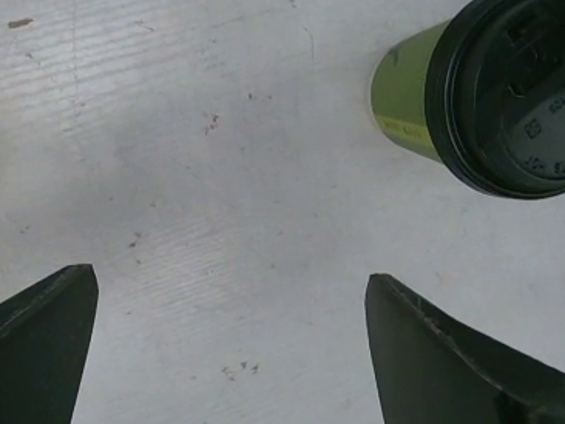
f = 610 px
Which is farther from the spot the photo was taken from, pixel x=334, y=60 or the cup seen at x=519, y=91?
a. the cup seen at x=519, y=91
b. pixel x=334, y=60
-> b
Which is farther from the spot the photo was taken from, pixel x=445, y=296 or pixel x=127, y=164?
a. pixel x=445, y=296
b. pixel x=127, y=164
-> a
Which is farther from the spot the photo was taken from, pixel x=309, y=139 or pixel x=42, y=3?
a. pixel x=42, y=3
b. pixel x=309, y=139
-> b
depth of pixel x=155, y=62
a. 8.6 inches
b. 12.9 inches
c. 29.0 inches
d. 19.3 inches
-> b
